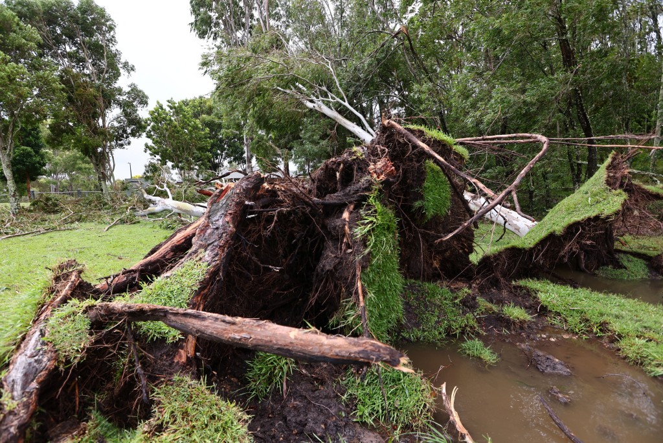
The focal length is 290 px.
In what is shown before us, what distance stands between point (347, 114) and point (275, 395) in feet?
46.1

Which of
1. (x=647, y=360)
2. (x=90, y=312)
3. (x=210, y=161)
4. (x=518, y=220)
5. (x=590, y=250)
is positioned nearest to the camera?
(x=90, y=312)

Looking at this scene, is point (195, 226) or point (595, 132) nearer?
point (195, 226)

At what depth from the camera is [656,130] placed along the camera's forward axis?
7402mm

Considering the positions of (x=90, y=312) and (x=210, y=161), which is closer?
(x=90, y=312)

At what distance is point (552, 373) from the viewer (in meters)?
2.96

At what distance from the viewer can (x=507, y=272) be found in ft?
17.3

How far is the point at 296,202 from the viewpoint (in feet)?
10.5

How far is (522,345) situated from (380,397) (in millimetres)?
2172

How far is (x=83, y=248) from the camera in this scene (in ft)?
24.9

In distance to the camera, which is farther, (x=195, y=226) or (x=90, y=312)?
(x=195, y=226)

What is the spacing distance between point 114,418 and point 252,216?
1810mm

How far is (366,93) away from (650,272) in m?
12.1

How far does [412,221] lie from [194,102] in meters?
27.4

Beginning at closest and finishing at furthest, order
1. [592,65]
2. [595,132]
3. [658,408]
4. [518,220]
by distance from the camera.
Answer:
1. [658,408]
2. [518,220]
3. [592,65]
4. [595,132]

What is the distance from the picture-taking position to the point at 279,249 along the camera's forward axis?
3230 mm

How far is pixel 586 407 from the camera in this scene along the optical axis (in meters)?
2.51

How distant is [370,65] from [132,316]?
1360cm

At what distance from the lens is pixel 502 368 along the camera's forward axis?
309 cm

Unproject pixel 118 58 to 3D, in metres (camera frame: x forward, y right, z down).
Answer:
(21.38, -15.67, -11.93)

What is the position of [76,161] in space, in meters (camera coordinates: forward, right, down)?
(33.66, -29.46, -6.89)

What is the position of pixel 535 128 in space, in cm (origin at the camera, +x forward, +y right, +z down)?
(937, 655, -298)

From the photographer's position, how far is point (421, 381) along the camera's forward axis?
8.68ft
